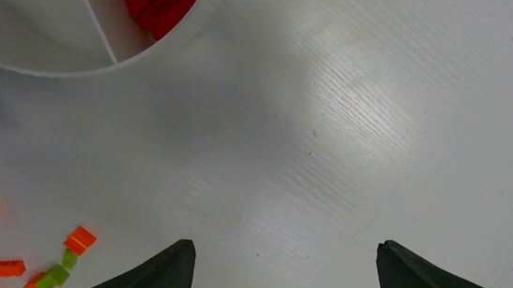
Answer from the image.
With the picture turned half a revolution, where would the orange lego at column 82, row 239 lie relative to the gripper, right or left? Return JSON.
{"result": "right"}

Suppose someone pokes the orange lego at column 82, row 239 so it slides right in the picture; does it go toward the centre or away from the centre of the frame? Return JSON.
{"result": "toward the centre"}

